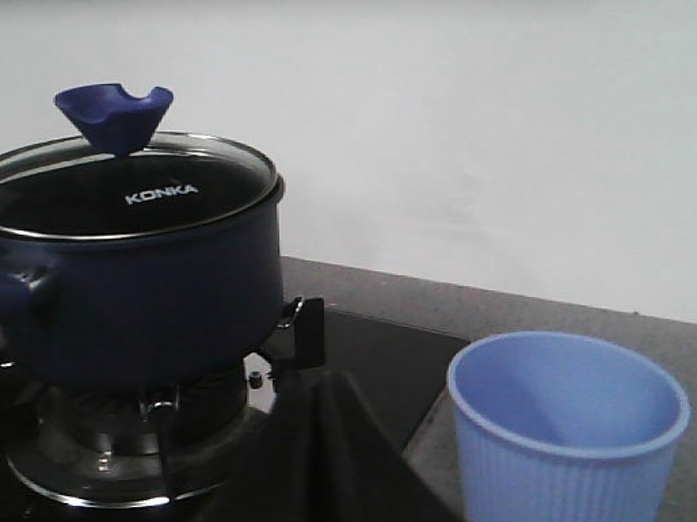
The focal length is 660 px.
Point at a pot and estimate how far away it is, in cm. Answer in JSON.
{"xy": [128, 275], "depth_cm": 30.6}
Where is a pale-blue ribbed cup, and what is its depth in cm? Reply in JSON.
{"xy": [571, 422], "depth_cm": 27.6}
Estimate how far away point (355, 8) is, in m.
0.541
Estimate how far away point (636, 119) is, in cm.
46.7
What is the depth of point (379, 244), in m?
0.608
